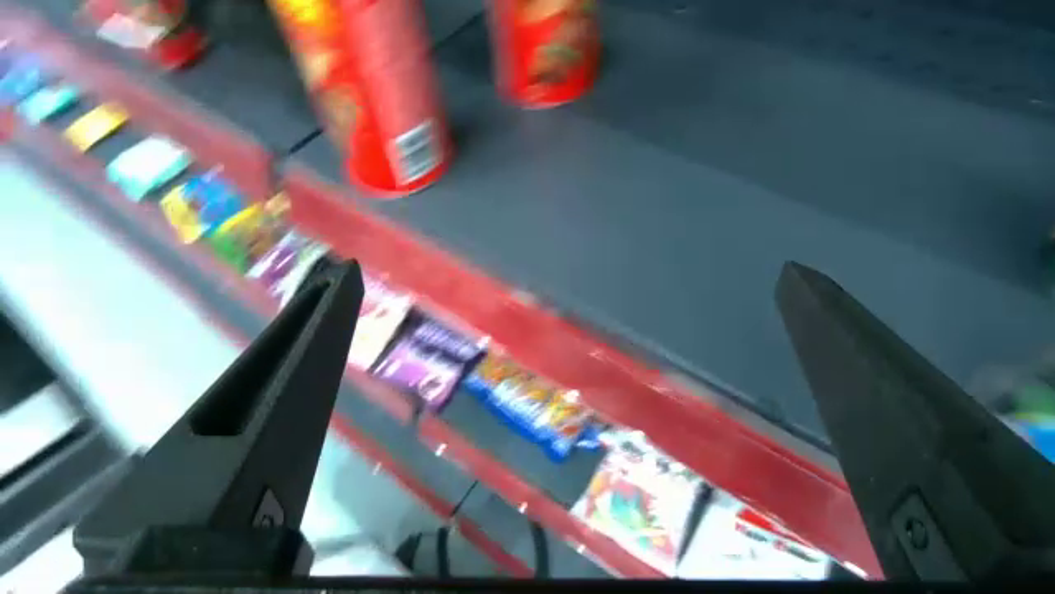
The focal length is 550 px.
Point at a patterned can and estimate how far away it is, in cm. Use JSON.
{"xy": [544, 30], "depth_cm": 33.5}
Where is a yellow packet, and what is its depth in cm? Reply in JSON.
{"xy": [177, 208], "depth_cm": 91.6}
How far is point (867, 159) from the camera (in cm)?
33.4
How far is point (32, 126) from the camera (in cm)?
116.8
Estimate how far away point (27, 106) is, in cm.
117.3
